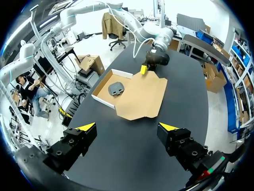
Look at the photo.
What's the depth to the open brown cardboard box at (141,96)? 34.0cm
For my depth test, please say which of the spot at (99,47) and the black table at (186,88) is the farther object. the spot at (99,47)
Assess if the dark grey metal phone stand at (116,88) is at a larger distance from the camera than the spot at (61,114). nope
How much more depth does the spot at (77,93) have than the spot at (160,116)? 85.8cm
